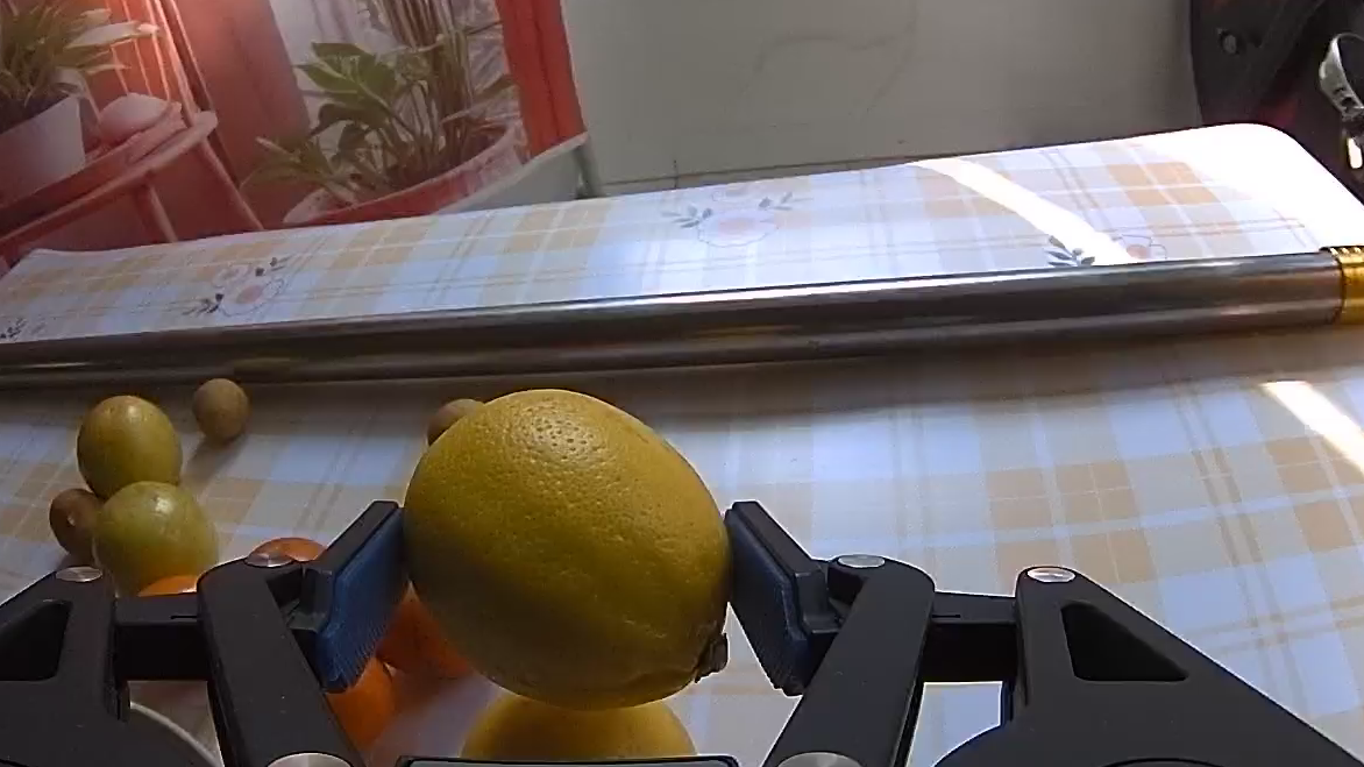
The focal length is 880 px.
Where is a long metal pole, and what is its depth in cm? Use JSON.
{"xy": [1101, 304], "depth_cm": 26.8}
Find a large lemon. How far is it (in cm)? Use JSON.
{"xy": [563, 540], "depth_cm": 11.6}
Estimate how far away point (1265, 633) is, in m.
0.17
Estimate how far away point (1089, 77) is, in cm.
120.5
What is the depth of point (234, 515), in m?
0.32
